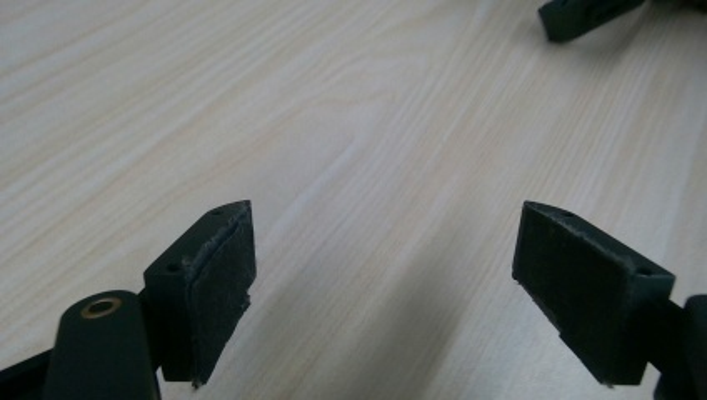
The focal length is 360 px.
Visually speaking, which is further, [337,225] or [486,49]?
[486,49]

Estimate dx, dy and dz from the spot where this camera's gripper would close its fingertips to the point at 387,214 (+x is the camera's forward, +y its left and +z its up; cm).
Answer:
(2.7, -0.3, 0.1)

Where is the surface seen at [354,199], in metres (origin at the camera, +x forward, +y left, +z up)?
(0.141, -0.001, 0.000)

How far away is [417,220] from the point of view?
0.454ft

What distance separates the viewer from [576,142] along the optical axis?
6.34 inches

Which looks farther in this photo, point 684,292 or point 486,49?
point 486,49

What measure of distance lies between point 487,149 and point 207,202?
11.8 centimetres

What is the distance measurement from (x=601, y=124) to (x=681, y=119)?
0.041 metres

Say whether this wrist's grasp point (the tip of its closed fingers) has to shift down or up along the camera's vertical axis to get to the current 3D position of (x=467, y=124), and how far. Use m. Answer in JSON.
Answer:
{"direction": "up", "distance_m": 0.041}

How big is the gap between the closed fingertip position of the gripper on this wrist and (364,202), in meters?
0.029

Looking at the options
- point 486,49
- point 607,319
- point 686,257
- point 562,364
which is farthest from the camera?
point 486,49

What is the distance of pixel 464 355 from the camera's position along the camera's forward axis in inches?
4.60

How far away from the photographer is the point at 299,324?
118 mm

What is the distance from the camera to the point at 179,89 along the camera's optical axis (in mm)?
162

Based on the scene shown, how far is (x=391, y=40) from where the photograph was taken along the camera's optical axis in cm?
18.5

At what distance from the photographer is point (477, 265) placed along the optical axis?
131 millimetres

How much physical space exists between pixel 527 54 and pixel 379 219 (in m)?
0.126

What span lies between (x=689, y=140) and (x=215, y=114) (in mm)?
215

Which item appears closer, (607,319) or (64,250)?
(607,319)

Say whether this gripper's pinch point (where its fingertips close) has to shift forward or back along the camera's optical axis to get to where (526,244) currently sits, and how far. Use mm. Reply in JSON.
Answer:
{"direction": "back", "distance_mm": 19}

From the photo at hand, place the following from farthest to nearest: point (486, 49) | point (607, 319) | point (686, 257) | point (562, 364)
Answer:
1. point (486, 49)
2. point (686, 257)
3. point (562, 364)
4. point (607, 319)

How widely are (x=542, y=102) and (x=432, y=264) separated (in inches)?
4.00

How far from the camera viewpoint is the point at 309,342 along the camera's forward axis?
116mm

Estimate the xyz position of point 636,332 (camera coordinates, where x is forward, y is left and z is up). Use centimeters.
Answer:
(6.5, -5.2, -2.4)

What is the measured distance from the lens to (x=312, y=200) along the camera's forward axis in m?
0.140

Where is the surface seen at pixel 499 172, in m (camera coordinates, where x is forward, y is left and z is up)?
(0.151, -0.062, 0.011)
